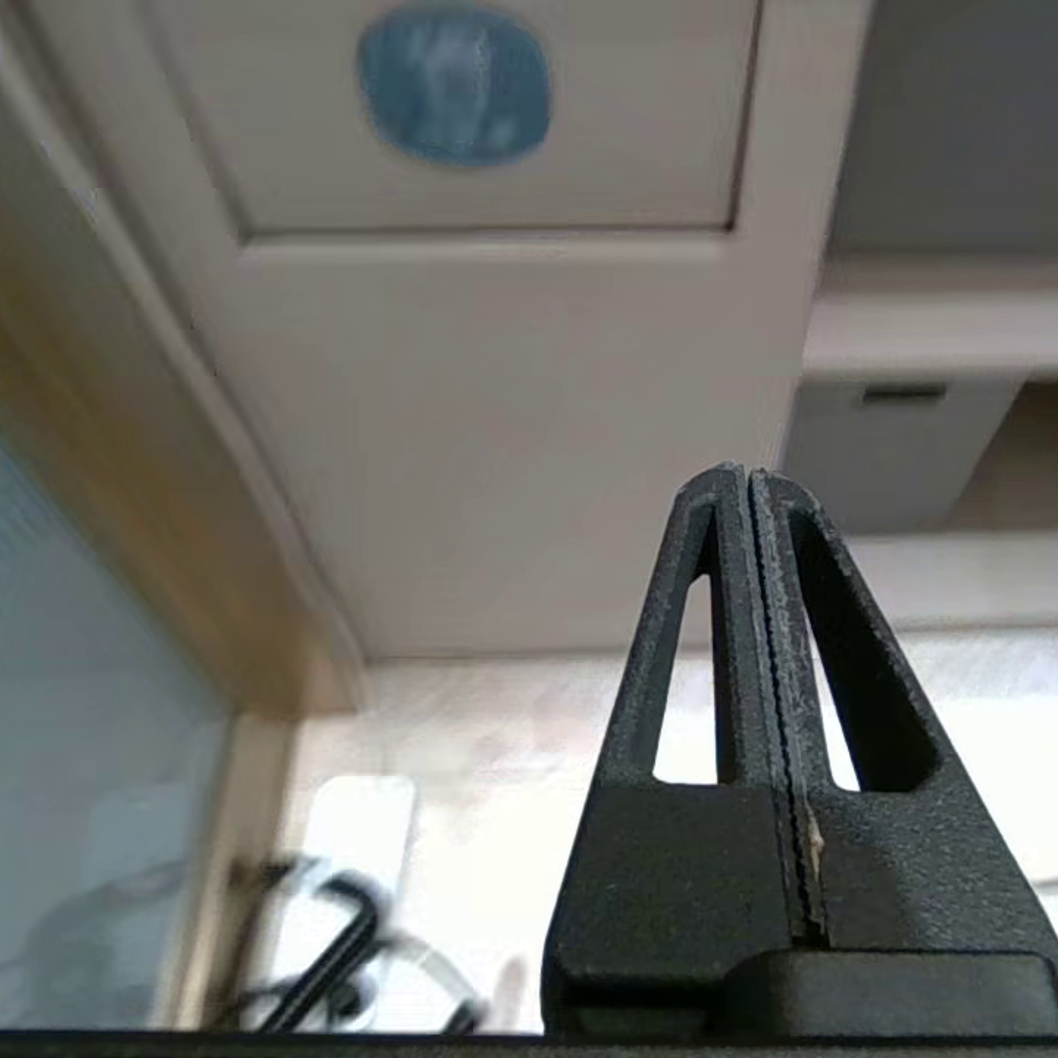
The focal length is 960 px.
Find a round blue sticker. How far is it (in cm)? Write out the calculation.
Location: (456, 71)
Edge pixels: (360, 85), (548, 85)
Apparent size = 548 − 360 = 188 px
Actual size ≈ 9.9 cm
Depth = focal length × actual size ÷ apparent size = 960 × 9.9 ÷ 188 = 50.6 cm
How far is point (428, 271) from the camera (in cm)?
60.5
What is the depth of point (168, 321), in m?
0.562
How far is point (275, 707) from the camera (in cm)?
96.4
